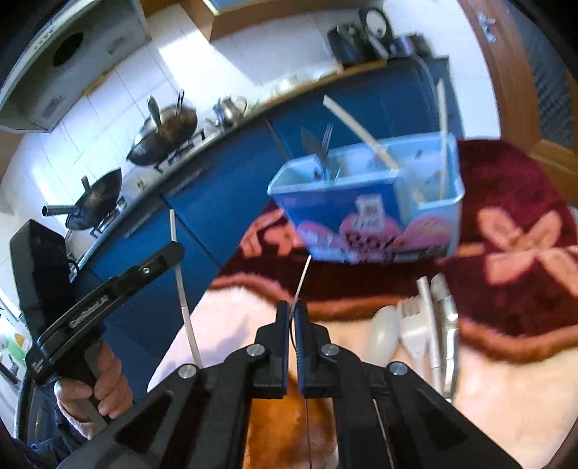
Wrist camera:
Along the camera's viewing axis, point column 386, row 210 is 0.169m out.
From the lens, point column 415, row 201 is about 0.157m away.
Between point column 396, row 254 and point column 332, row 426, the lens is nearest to point column 332, row 426.
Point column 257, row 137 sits 0.588m from the camera.
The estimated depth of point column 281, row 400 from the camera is 0.167m.
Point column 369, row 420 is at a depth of 0.044m.
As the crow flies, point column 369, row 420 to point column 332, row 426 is 0.126m.
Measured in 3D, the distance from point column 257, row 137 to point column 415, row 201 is 0.558m.
